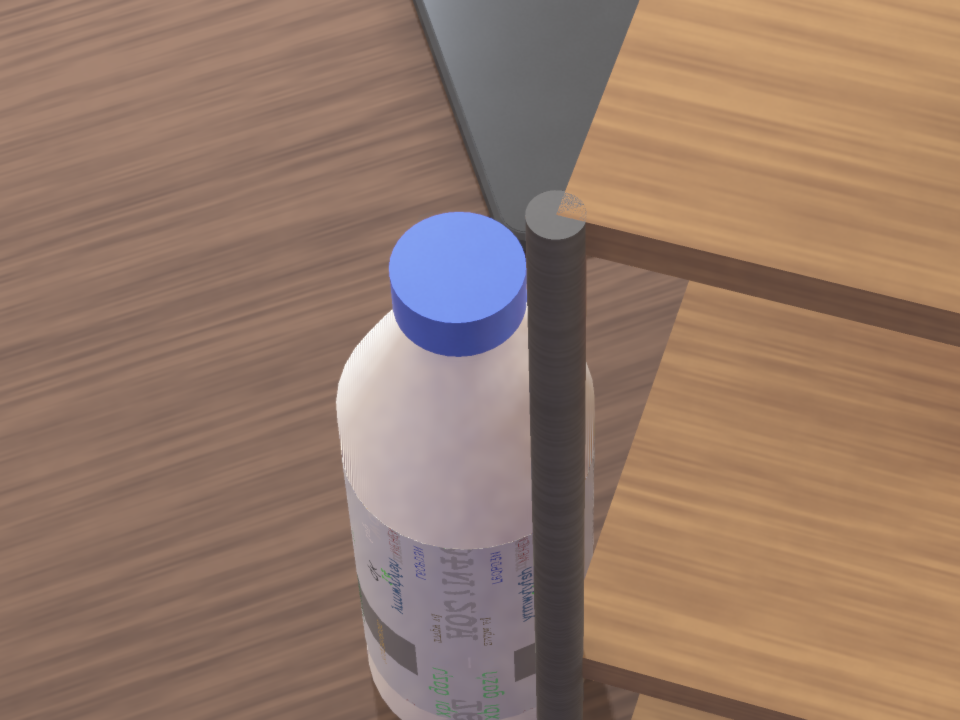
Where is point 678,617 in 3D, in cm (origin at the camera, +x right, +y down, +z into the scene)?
(4.1, 5.3, 56.8)

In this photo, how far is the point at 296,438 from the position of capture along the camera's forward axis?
30.86 inches

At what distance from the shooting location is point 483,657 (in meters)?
0.686

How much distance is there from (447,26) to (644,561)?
321 mm

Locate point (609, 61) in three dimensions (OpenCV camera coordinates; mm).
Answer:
(40, -92, 848)

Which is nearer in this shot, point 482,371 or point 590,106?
point 482,371

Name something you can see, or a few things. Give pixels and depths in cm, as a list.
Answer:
- bottle (448,476): 62.3 cm

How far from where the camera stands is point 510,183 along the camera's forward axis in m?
0.823

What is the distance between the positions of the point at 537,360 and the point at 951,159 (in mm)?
78

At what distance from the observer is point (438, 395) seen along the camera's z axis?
0.613m

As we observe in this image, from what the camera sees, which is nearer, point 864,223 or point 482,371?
point 864,223

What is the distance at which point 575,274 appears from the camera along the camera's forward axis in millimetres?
448

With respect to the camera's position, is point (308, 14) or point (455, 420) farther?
point (308, 14)

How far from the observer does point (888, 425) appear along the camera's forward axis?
0.593 metres

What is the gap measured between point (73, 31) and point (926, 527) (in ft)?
1.293

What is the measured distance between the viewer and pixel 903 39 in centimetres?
46.0

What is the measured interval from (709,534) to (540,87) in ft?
0.958

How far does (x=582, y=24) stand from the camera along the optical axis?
2.812ft
